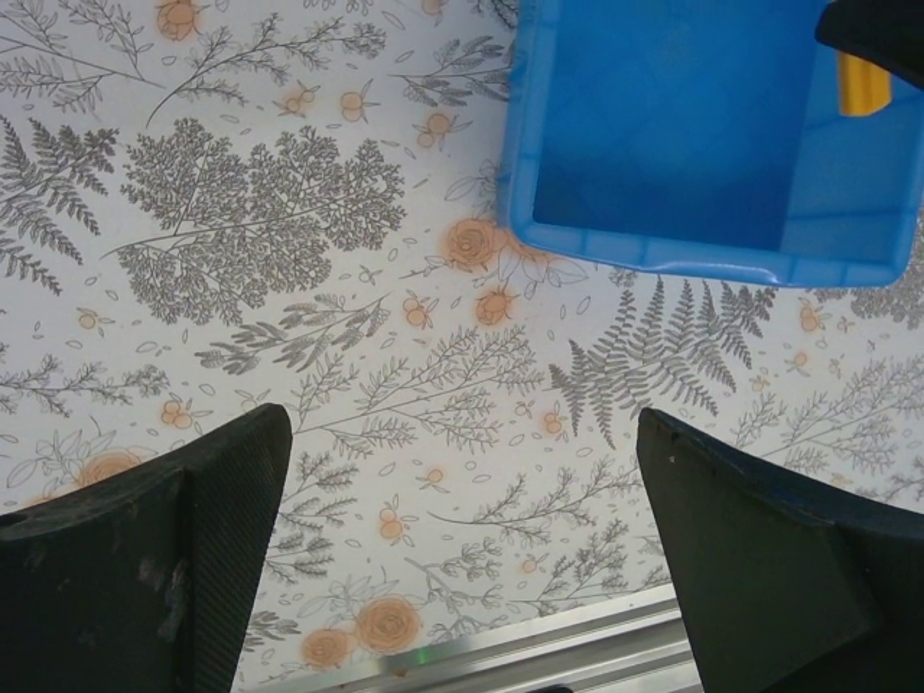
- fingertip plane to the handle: 15.2 cm.
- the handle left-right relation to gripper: Right.
